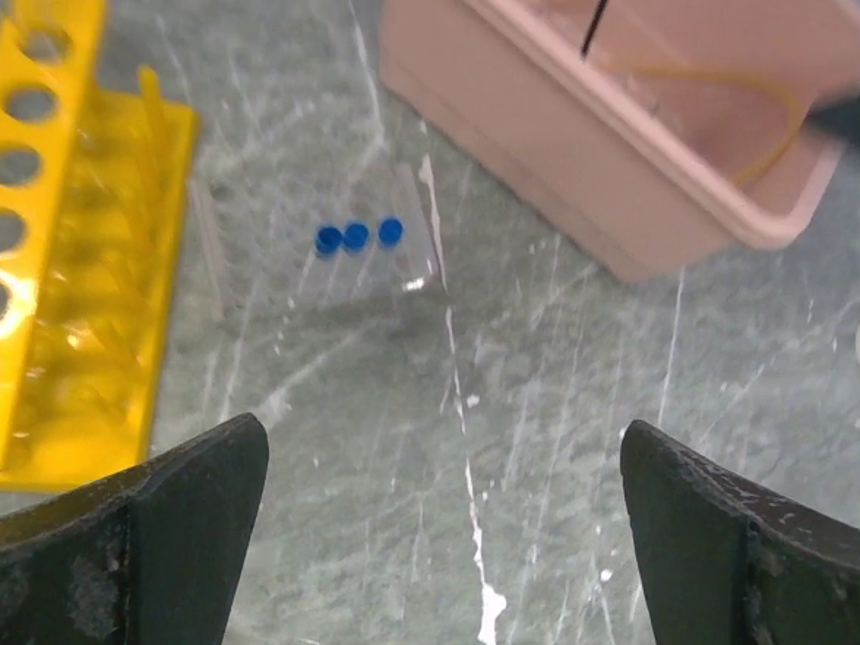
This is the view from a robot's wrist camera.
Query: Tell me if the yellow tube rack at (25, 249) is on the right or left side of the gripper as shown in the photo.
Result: Left
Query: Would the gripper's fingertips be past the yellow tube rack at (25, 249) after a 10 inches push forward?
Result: Yes
